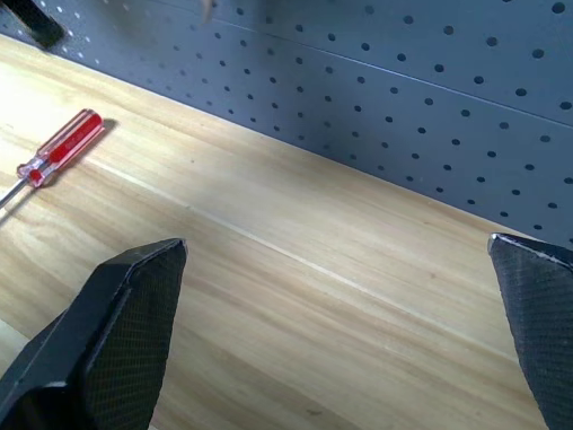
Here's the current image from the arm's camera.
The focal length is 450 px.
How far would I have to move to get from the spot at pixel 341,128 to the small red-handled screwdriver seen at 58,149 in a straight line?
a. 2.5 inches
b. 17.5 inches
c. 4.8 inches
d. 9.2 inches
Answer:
d
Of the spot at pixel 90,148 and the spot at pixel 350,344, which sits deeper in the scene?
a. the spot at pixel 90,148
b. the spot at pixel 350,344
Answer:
a
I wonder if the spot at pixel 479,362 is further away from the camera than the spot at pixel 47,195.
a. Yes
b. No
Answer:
b
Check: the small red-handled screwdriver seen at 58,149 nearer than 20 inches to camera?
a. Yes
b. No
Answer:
a
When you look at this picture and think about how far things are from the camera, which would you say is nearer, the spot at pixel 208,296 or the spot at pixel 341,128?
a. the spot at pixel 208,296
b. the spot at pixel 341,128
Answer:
a
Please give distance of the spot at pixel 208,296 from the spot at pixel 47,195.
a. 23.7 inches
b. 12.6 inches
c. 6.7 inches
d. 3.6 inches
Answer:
c
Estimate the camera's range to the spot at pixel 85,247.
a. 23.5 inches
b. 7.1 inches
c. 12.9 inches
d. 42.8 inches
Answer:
c
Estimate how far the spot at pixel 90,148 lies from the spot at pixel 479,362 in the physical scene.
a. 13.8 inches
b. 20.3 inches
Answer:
a
